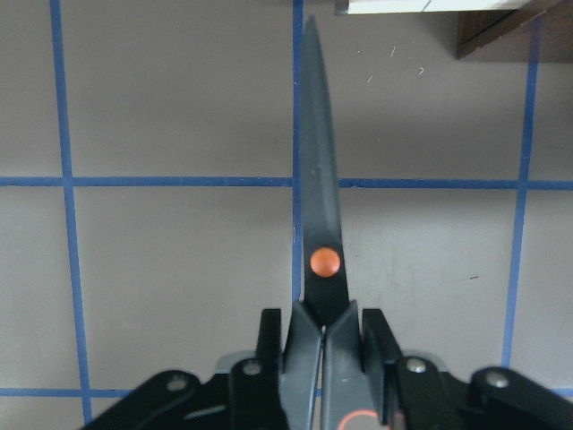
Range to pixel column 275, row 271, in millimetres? 452
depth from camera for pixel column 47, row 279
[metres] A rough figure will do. 0.45
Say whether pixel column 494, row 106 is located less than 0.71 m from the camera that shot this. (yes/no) yes
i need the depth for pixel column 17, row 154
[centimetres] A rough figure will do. 43
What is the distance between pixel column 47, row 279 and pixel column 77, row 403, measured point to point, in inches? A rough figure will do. 6
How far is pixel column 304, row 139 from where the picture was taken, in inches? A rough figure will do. 6
